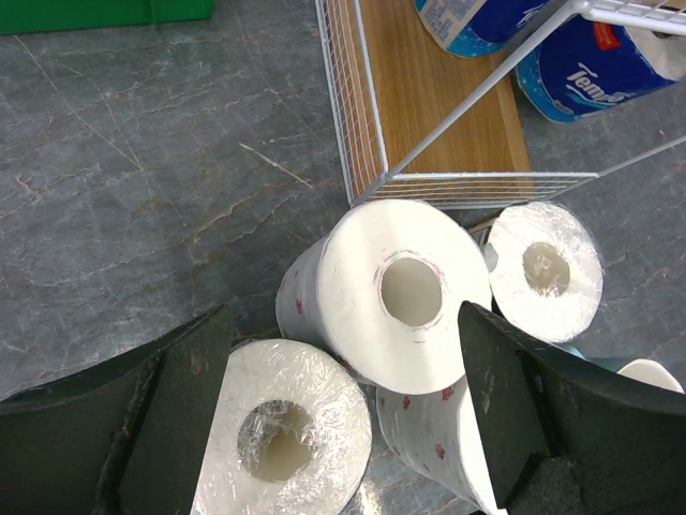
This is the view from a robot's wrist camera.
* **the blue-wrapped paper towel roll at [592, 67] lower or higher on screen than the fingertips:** higher
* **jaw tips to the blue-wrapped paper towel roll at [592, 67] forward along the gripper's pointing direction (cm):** 26
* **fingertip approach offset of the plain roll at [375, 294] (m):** 0.05
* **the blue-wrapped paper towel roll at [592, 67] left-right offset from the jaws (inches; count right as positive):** +8
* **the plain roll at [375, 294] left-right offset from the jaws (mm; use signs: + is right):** +16
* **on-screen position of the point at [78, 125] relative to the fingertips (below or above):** above
